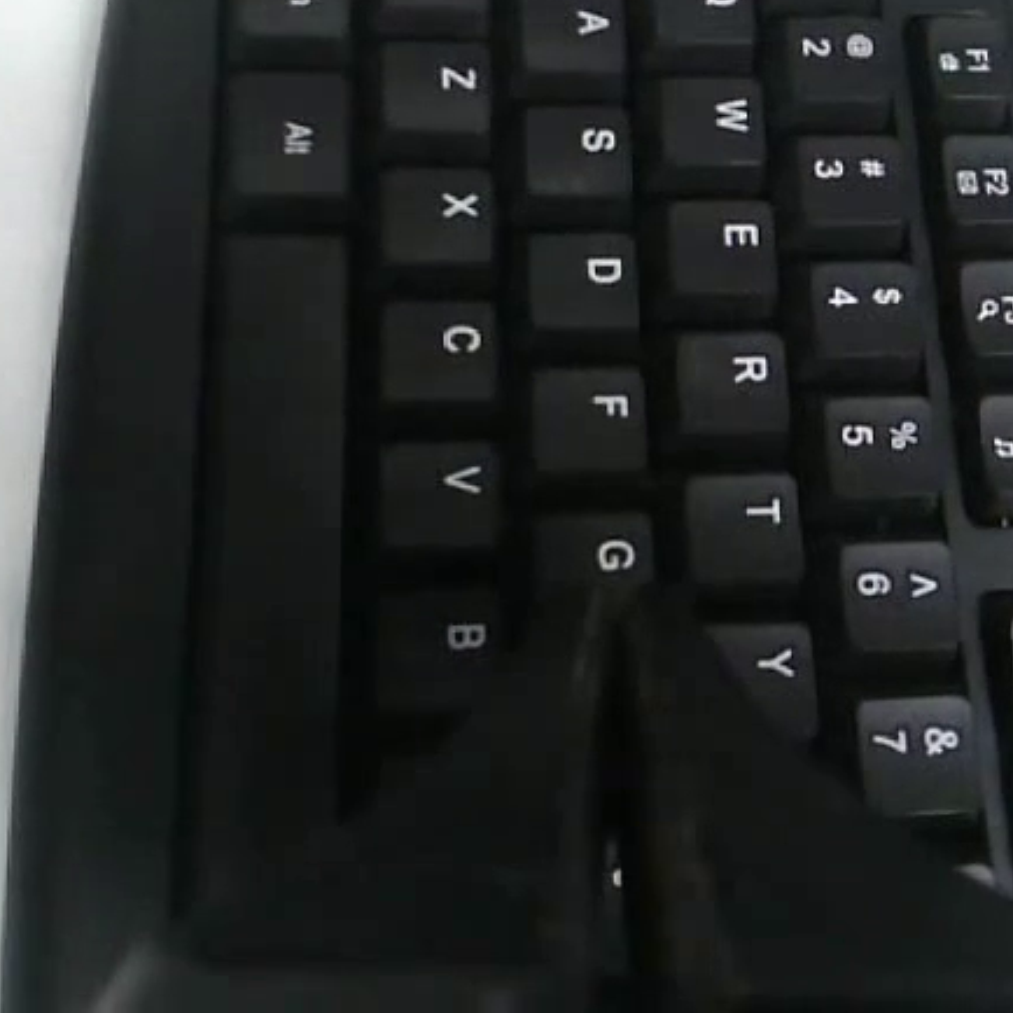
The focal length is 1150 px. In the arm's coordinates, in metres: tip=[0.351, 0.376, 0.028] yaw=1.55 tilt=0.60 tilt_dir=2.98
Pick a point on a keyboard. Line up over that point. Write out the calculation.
Keyboard: at (542, 243)
Where the gripper would land: (596, 723)
Gap right in the picture ≈ -0.008 m
Gap up in the picture ≈ 0.061 m
Picture right, in the arm's axes = (cos(yaw), sin(yaw)) = (cos(1.55), sin(1.55)) = (0.021, 1.000)
Picture up, in the arm's axes = (-sin(yaw), cos(yaw)) = (-1.000, 0.021)
Move = gap right × picture right + gap up × picture up = -0.008 × (0.021, 1.000) + 0.061 × (-1.000, 0.021) = (-0.061, -0.007) m
Target = tip + move = (0.351, 0.376) + (-0.061, -0.007) = (0.290, 0.369) m
Length of the move = √((-0.061)² + (-0.007)²) = 0.061 m
Already lined up (within 0.02 m)? 0.061 ≥ 0.02, so no
